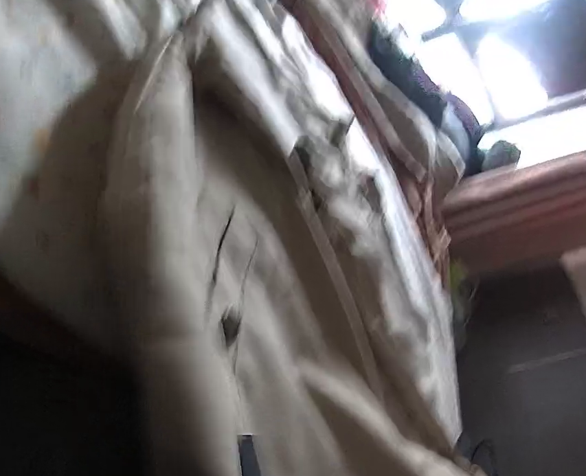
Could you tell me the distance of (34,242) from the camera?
111mm

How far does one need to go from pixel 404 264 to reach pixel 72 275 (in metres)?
0.76

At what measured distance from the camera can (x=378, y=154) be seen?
1036mm

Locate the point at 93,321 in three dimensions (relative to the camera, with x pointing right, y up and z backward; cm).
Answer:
(-6.2, -2.5, -12.1)

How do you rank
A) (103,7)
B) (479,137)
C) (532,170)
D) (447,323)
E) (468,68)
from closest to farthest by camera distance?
(103,7) < (447,323) < (532,170) < (479,137) < (468,68)

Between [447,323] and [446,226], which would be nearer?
[447,323]

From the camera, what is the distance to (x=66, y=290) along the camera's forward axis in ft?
0.38

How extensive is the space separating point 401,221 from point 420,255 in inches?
4.65

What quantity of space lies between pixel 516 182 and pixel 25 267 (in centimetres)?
214.1

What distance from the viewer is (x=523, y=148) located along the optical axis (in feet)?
6.73

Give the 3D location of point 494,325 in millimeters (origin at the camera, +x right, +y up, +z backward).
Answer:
(1135, -409, -2135)

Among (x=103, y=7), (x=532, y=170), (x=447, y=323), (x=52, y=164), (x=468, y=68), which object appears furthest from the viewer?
(x=468, y=68)

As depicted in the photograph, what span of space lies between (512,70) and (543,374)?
1.81 m

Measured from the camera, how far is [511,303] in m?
2.18

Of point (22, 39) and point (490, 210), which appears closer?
point (22, 39)

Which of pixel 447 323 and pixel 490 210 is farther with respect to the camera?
pixel 490 210

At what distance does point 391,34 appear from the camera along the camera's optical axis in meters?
1.67

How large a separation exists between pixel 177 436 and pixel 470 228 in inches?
84.18

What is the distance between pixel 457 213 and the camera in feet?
6.52

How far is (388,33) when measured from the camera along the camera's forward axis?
64.31 inches

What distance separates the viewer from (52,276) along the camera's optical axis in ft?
0.37

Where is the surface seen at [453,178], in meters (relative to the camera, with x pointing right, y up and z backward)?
(0.651, 0.262, -1.627)

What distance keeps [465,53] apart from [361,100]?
6.479 feet
